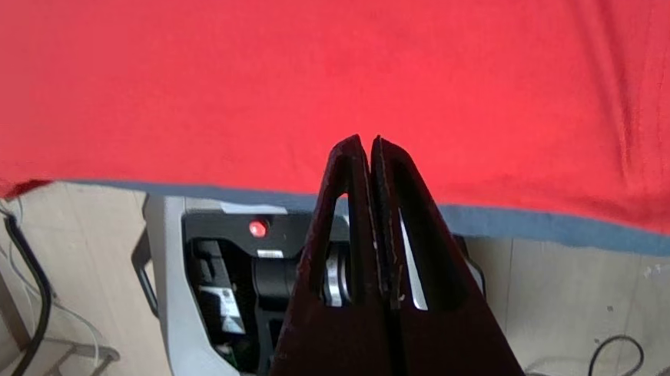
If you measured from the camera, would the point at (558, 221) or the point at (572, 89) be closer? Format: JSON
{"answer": "point at (572, 89)"}
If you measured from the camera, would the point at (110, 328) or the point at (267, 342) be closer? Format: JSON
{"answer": "point at (267, 342)"}
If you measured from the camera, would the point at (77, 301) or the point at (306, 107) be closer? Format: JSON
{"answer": "point at (306, 107)"}
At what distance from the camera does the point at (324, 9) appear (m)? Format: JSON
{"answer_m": 0.220}
